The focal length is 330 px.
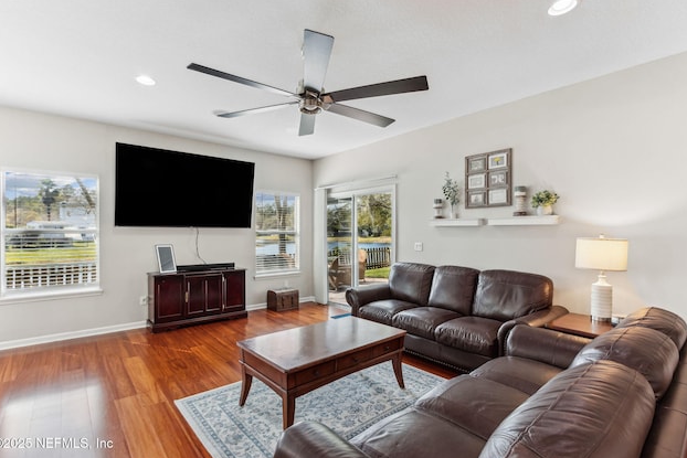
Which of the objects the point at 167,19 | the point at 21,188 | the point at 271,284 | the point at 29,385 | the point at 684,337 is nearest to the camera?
the point at 684,337

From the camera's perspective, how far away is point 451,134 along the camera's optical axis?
14.0ft

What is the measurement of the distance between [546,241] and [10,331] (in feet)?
19.8

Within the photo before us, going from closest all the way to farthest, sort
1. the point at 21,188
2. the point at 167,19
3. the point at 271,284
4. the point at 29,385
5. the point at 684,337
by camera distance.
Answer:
the point at 684,337 < the point at 167,19 < the point at 29,385 < the point at 21,188 < the point at 271,284

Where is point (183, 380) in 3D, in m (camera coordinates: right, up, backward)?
(-1.45, -1.37, -3.03)

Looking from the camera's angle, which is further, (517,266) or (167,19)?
(517,266)

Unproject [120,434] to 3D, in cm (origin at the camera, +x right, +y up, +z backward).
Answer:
(-148, -137, -223)

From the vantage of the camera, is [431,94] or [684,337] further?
[431,94]

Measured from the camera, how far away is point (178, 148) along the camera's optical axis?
4.96 m

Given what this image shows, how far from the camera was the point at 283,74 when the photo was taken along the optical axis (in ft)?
9.78

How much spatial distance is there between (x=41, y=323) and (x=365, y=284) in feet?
14.2

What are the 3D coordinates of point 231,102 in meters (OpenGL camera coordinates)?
(-1.22, 1.39, -3.65)

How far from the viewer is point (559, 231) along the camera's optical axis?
3.34 metres

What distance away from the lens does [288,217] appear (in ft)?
20.8

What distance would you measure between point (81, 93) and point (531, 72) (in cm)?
439

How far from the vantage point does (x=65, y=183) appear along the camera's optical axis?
4.23 metres

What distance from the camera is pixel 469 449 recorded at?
1.37 m

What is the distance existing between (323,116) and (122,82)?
6.81 feet

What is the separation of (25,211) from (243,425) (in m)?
3.87

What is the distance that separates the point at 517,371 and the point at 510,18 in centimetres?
229

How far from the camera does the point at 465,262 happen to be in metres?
4.12

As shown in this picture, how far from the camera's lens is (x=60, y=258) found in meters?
4.21

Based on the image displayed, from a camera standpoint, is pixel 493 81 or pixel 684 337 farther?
pixel 493 81
